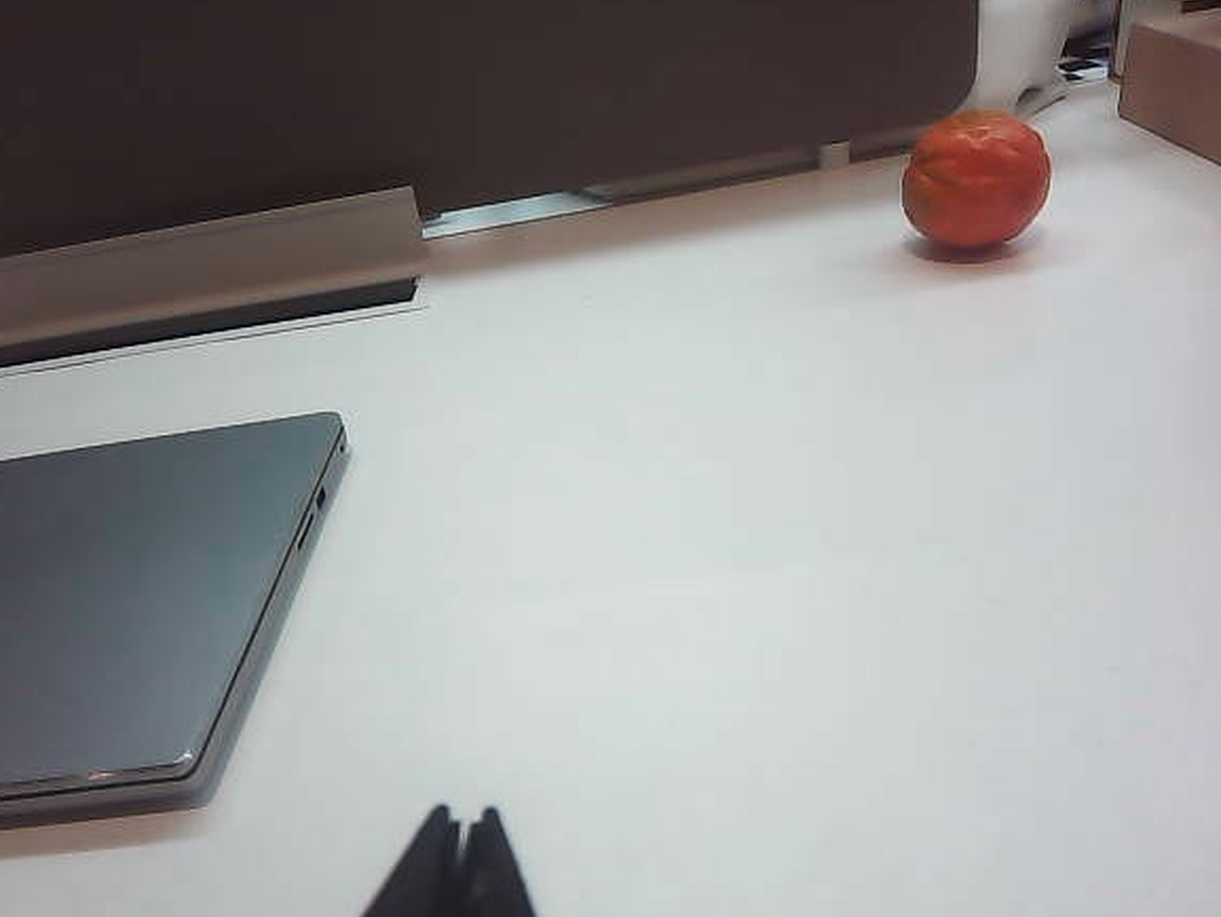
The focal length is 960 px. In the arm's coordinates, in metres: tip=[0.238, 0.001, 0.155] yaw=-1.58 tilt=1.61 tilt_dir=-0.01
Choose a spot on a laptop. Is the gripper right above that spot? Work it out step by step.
Laptop: at (77, 605)
Going straight down, the gripper lands: below the picture
Error right in the picture ≈ -0.203 m
Error up in the picture ≈ 0.230 m
Picture right, in the arm's axes = (cos(yaw), sin(yaw)) = (cos(-1.58), sin(-1.58)) = (-0.009, -1.000)
Picture up, in the arm's axes = (-sin(yaw), cos(yaw)) = (1.000, -0.009)
Move = error right × picture right + error up × picture up = -0.203 × (-0.009, -1.000) + 0.230 × (1.000, -0.009) = (0.232, 0.201) m
Goal = tip + move = (0.238, 0.001) + (0.232, 0.201) = (0.470, 0.202) m
Length of the move = √(0.232² + 0.201²) = 0.307 m
Lined up (within 0.02 m)? 0.307 ≥ 0.02, so no
